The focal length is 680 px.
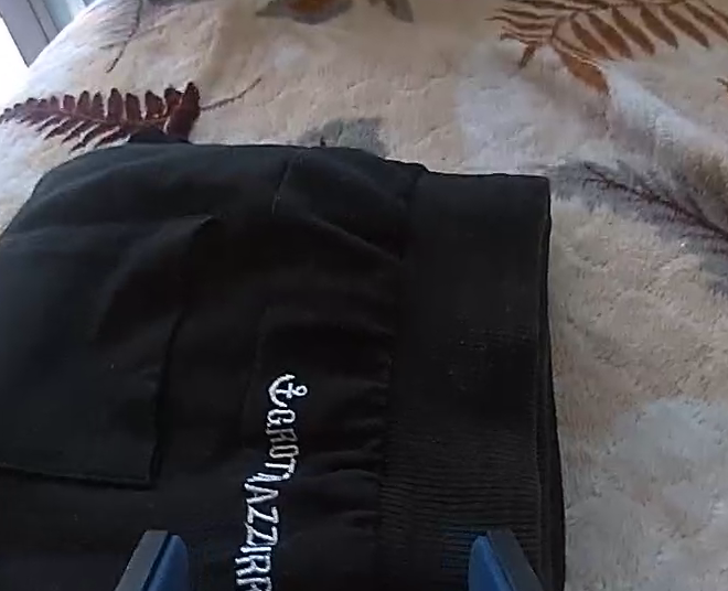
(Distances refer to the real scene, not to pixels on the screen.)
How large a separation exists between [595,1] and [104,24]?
376 millimetres

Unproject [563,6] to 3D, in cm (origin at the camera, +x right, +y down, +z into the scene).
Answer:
(11.7, -17.1, 36.2)

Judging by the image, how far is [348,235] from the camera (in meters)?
0.18

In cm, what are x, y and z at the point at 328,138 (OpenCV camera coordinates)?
(-1.6, -7.2, 30.5)

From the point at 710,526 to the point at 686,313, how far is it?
0.239 feet

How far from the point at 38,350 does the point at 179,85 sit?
0.23 metres

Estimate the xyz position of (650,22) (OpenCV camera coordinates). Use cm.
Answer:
(16.1, -15.6, 33.7)

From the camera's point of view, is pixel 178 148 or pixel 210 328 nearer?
pixel 210 328

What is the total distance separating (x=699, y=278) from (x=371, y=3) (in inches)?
10.99

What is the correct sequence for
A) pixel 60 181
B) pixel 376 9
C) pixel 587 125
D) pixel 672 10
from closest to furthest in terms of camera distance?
pixel 60 181, pixel 587 125, pixel 672 10, pixel 376 9

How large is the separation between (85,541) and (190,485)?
0.03 meters

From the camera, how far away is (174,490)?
0.16 metres

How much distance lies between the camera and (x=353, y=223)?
7.13 inches

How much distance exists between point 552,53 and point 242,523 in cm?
25.8

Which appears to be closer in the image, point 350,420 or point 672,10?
point 350,420

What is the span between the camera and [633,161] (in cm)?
25.6

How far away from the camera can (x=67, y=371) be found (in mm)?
181

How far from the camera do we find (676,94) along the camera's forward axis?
0.909 feet

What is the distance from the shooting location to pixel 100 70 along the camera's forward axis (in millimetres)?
422

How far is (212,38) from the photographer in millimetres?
402

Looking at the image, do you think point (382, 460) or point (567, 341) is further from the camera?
point (567, 341)

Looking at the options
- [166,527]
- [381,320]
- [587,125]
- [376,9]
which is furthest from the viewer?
[376,9]

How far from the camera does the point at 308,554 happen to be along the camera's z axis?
135 millimetres
